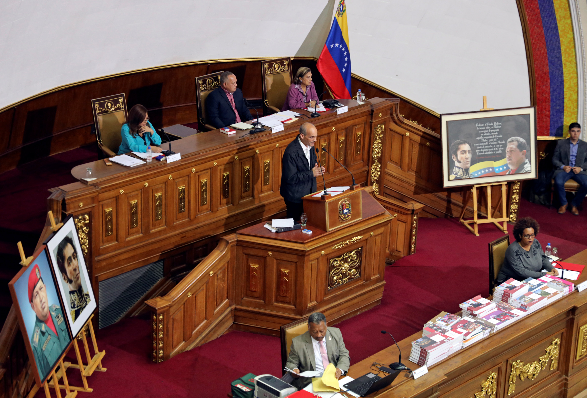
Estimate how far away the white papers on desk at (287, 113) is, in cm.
1494.5
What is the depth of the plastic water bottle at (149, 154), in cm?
1228.1
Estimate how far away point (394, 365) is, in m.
9.422
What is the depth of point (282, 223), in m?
12.336
